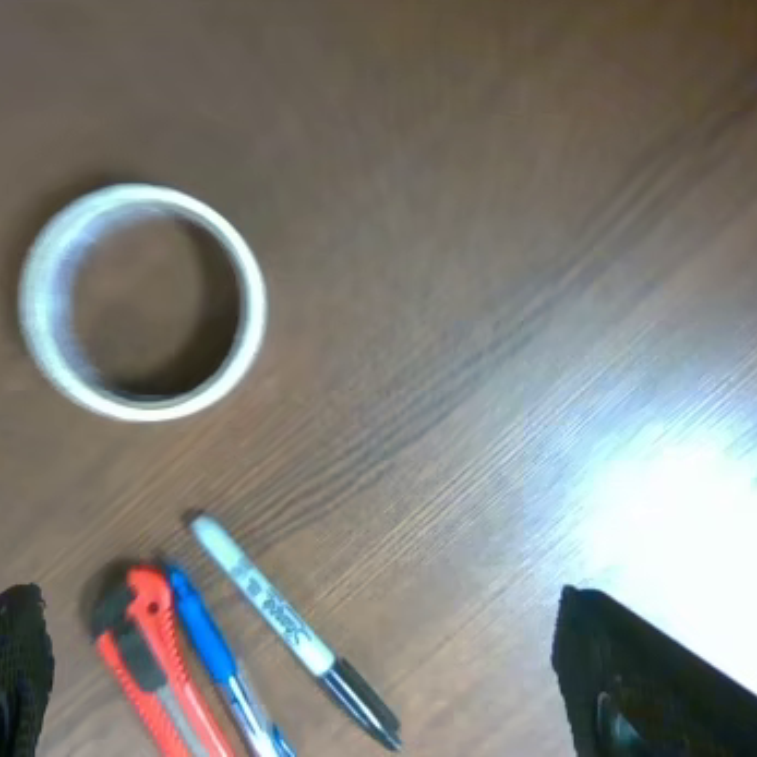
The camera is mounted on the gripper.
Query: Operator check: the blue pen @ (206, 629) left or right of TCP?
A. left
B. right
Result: A.
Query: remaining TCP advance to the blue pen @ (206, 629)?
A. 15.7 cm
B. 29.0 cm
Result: A.
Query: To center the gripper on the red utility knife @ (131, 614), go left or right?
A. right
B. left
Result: B.
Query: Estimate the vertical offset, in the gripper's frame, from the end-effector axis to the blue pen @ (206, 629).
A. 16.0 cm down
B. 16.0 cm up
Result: A.
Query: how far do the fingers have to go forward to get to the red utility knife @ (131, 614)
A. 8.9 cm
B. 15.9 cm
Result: B.
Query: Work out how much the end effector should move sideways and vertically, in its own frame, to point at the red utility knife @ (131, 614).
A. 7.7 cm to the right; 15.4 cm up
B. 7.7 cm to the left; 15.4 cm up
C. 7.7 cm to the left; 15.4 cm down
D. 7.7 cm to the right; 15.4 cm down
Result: C.
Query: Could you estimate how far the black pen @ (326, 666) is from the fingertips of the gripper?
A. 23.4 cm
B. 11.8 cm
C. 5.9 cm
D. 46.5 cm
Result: A.
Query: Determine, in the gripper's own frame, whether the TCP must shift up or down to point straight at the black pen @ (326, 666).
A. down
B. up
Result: A.
